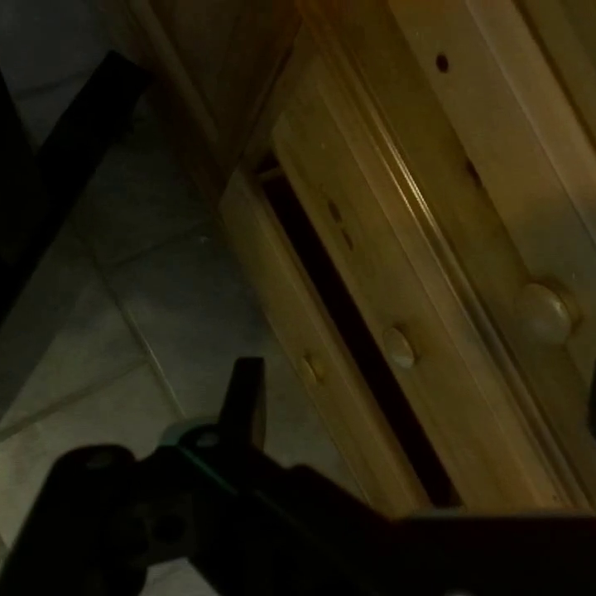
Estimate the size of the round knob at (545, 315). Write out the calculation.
Actual span ≈ 4.3 cm
Opposite edges: (516, 299), (571, 331)
Apparent span = √((571 - 516)² + (331 - 299)²) = 64 px
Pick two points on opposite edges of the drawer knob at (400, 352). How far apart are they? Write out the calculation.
Actual span ≈ 4.7 cm
Opposite edges: (386, 329), (410, 368)
Apparent span = √((410 - 386)² + (368 - 329)²) = 46 px
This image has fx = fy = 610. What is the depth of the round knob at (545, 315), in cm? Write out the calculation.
Depth = focal length · actual span / apparent span = 610 · 4.3 / 64 = 41.0 cm
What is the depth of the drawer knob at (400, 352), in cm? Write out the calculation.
Depth = focal length · actual span / apparent span = 610 · 4.7 / 46 = 62.3 cm
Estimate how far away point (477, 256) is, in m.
0.461
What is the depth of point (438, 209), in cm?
47.5
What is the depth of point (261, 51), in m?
0.589
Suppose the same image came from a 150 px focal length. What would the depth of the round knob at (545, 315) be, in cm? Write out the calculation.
Depth = focal length · actual span / apparent span = 150 · 4.3 / 64 = 10.1 cm
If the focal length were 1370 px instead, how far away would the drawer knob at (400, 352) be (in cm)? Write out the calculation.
Depth = focal length · actual span / apparent span = 1370 · 4.7 / 46 = 140.0 cm
